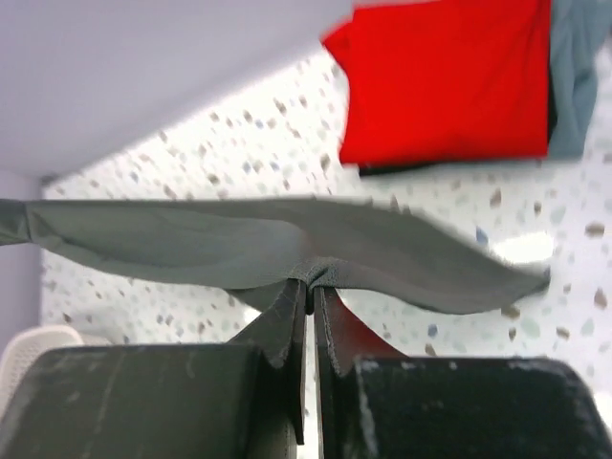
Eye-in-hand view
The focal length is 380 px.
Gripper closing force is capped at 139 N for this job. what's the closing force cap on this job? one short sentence The closing force cap is 139 N.
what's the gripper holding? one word Fabric
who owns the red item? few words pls Can't tell from the photo
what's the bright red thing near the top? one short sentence It's a folded piece of red cloth.
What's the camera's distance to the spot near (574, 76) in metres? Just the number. 0.452
